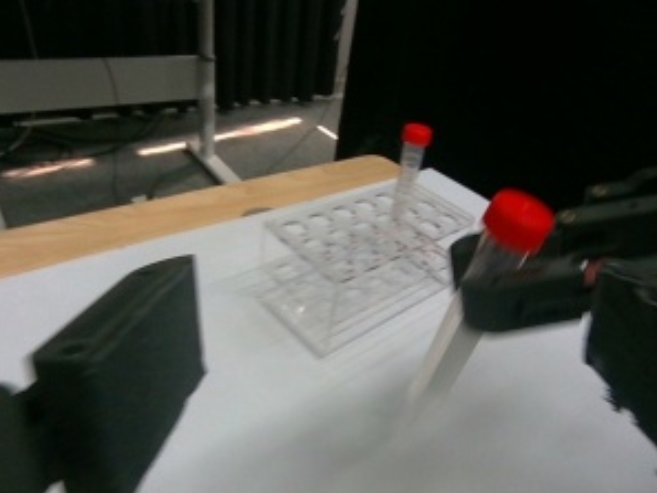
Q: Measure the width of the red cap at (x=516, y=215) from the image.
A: 2.1 cm
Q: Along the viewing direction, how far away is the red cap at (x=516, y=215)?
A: 15.3 cm
